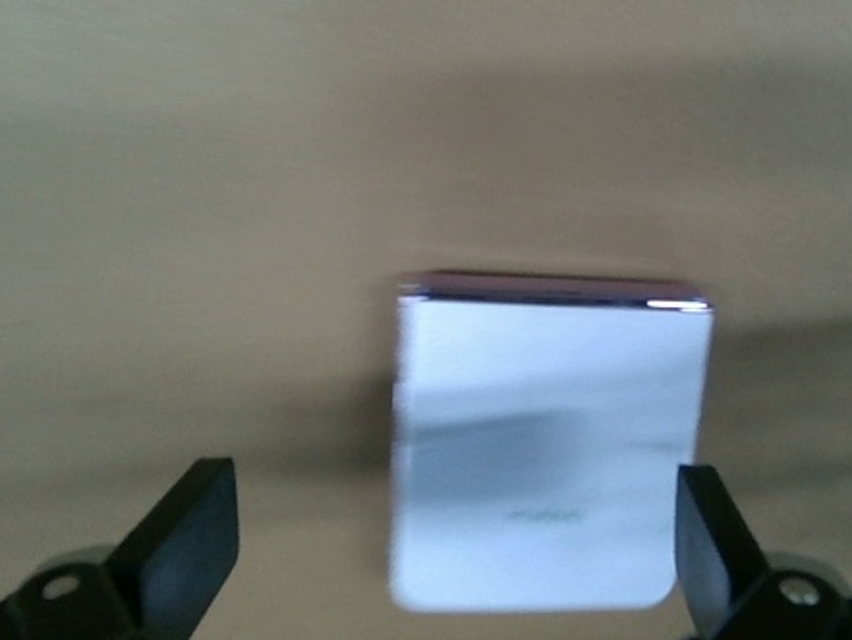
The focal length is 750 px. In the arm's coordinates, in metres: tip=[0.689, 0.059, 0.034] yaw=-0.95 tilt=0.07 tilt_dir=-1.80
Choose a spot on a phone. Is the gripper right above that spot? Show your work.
Phone: pixel (547, 449)
Where the gripper would land: (464, 424)
Gap right in the picture ≈ 0.021 m
Gap up in the picture ≈ -0.008 m
Picture right, in the arm's axes = (cos(yaw), sin(yaw)) = (cos(-0.95), sin(-0.95)) = (0.582, -0.813)
Picture up, in the arm's axes = (-sin(yaw), cos(yaw)) = (0.813, 0.582)
Move = gap right * picture right + gap up * picture up = 0.021 * (0.582, -0.813) + (-0.008) * (0.813, 0.582) = (0.006, -0.022) m
Goal = tip + move = (0.689, 0.059) + (0.006, -0.022) = (0.695, 0.037) m
Distance to move = sqrt(0.006^2 + (-0.022)^2) = 0.023 m
Lined up (within 0.02 m)? 0.023 >= 0.02, so no
